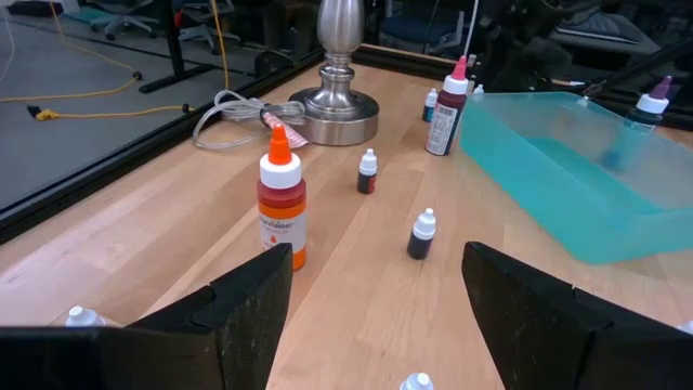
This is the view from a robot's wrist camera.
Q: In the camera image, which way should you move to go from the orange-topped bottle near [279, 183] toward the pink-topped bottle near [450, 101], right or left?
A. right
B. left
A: A.
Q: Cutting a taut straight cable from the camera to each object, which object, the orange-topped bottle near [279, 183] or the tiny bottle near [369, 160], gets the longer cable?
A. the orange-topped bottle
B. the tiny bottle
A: B.
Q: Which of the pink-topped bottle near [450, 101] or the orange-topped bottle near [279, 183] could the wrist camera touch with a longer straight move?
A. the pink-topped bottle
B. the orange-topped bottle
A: A.
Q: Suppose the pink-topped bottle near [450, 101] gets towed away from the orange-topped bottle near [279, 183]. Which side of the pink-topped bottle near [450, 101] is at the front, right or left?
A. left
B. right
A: B.
